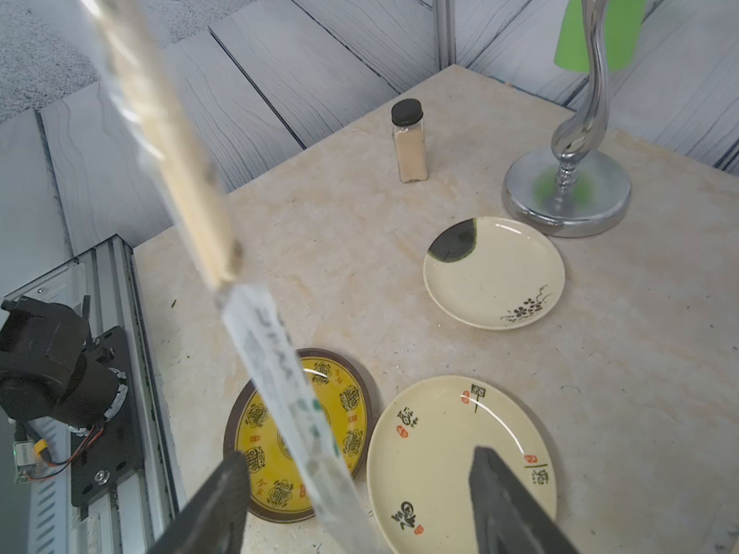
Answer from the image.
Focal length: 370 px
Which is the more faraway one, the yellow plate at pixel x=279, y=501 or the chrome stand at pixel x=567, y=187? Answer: The chrome stand.
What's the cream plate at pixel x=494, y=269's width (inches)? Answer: Around 6.0 in.
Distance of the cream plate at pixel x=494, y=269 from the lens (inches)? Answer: Around 16.8 in.
